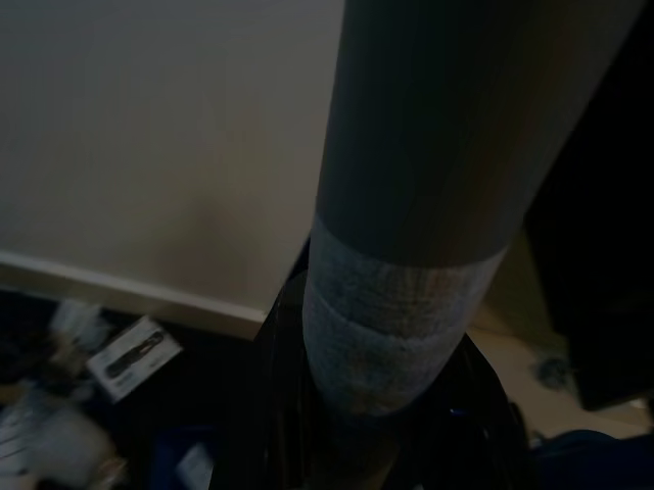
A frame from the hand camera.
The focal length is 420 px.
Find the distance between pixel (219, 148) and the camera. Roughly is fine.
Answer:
16 inches
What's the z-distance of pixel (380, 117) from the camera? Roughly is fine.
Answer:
2 inches
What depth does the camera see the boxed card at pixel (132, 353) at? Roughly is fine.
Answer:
26 inches
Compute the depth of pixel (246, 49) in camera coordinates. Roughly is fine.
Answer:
12 inches
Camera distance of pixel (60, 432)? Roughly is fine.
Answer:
21 inches
